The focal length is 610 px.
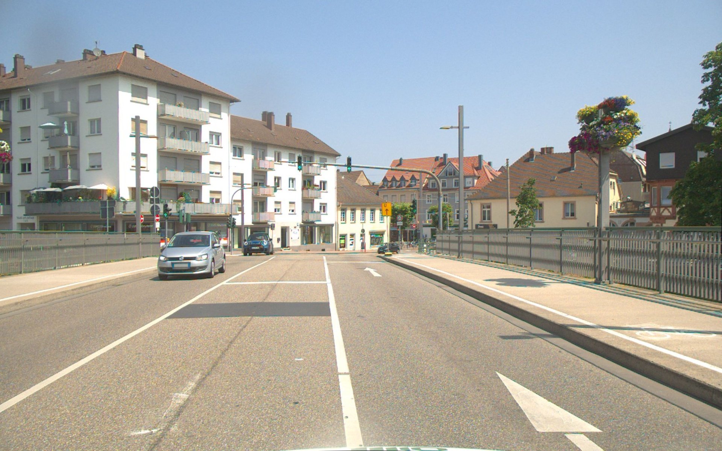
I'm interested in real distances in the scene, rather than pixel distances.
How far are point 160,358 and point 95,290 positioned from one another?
10.2m

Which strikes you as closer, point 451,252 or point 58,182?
point 451,252

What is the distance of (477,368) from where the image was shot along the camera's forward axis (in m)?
6.68

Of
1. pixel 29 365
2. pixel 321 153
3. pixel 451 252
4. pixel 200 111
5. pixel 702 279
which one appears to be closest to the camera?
pixel 29 365

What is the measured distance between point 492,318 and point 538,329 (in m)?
1.18

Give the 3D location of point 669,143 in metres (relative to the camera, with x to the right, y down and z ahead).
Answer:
(27.33, -6.75, 54.79)

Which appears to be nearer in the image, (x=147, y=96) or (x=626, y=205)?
(x=147, y=96)

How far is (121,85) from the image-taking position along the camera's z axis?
2042 inches

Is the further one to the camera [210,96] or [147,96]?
[210,96]

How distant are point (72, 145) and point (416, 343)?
53.1m

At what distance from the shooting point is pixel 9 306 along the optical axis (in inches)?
461

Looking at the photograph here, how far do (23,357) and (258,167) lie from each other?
61.2 m

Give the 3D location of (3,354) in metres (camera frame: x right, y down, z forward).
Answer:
(-4.54, 1.58, 7.59)

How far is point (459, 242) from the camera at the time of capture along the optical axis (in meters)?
29.5

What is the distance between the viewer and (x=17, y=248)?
1859cm

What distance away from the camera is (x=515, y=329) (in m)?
9.39

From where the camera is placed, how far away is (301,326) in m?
9.29

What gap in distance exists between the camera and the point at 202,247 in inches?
772

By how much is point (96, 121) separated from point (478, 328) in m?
51.8

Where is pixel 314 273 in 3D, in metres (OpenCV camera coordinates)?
(-1.75, 1.66, 20.42)

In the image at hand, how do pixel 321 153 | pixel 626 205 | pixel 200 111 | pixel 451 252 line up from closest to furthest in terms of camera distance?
pixel 451 252 < pixel 200 111 < pixel 626 205 < pixel 321 153

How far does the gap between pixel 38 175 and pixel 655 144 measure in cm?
5701

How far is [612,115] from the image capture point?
13.3 metres
